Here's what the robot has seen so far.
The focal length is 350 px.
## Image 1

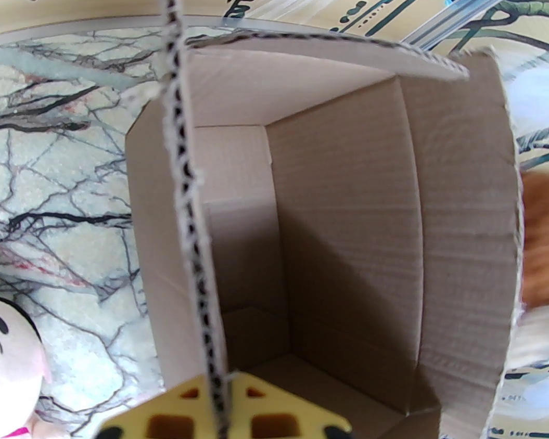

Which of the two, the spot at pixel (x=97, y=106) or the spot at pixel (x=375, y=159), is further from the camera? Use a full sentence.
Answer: Out of the spot at pixel (x=97, y=106) and the spot at pixel (x=375, y=159), the one further from the camera is the spot at pixel (x=97, y=106).
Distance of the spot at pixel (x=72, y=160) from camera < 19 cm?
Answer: No
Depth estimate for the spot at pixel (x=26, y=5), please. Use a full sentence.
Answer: Relative to the camera, the spot at pixel (x=26, y=5) sits at a depth of 24.2 cm.
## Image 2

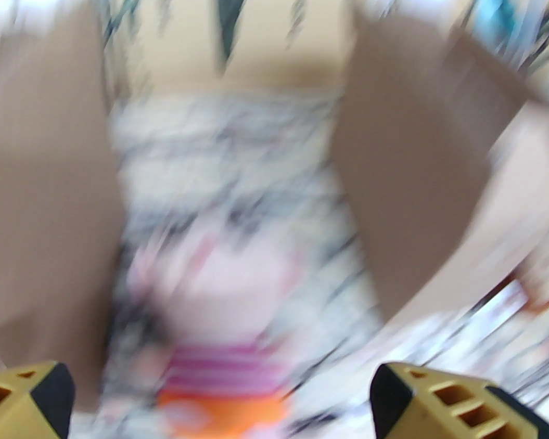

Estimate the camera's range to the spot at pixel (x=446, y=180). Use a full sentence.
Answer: The photo places the spot at pixel (x=446, y=180) at a depth of 20.8 cm.
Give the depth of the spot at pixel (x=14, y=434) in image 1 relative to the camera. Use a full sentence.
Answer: Along the camera's viewing axis, the spot at pixel (x=14, y=434) in image 1 is 15.0 cm out.
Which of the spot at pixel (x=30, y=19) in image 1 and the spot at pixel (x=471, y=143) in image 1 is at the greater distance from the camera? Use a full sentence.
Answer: Between the spot at pixel (x=30, y=19) in image 1 and the spot at pixel (x=471, y=143) in image 1, the object deeper in the scene is the spot at pixel (x=30, y=19) in image 1.
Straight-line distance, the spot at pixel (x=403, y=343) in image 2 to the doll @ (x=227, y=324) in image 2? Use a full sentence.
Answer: The real-world distance between the spot at pixel (x=403, y=343) in image 2 and the doll @ (x=227, y=324) in image 2 is approximately 18.7 cm.
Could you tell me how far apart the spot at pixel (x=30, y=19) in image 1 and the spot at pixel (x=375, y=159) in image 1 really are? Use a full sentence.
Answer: Measured point to point, the spot at pixel (x=30, y=19) in image 1 and the spot at pixel (x=375, y=159) in image 1 are 38.5 cm apart.
